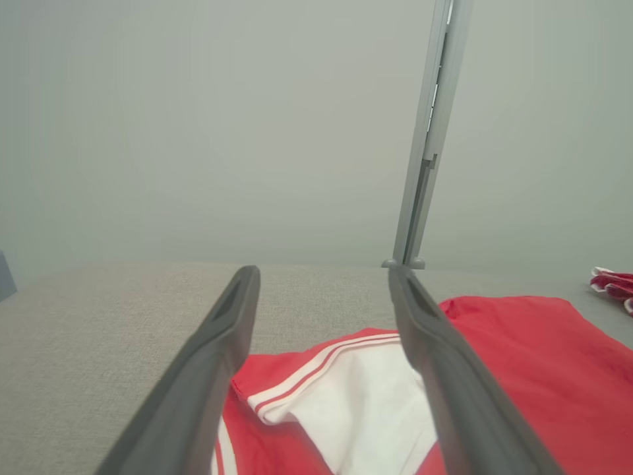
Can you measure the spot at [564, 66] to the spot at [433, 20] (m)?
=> around 0.306 m
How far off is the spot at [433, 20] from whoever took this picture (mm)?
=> around 624 mm
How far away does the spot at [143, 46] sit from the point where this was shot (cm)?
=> around 62.6 cm
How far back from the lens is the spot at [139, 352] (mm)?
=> around 288 mm
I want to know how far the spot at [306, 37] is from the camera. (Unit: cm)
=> around 62.9 cm
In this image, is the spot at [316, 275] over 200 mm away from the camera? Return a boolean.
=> true
